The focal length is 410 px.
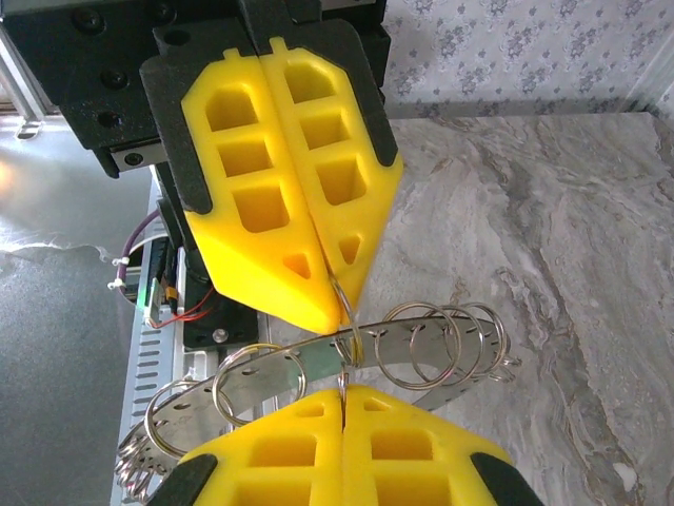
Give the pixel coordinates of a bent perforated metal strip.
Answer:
[405,354]

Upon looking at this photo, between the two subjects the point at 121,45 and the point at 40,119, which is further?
the point at 40,119

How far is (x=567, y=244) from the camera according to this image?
51.4 cm

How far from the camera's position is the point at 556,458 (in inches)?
14.00

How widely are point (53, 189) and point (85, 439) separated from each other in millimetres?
315

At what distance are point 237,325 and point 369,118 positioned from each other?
336mm

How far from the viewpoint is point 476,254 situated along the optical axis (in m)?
0.49

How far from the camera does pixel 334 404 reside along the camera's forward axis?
8.2cm

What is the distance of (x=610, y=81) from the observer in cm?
74.3

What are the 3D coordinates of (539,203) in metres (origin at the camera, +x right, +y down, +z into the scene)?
(0.273, -0.067, 0.556)

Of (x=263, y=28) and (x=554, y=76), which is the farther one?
(x=554, y=76)

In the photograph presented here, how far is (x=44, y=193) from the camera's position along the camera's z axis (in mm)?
490

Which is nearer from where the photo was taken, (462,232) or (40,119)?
(462,232)

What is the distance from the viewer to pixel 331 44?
0.10 metres

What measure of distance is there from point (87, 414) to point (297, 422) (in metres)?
0.35

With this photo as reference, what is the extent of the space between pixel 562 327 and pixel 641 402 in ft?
0.31

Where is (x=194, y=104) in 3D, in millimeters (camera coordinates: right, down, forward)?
(-32, -33, 91)

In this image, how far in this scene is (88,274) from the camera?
0.43 m
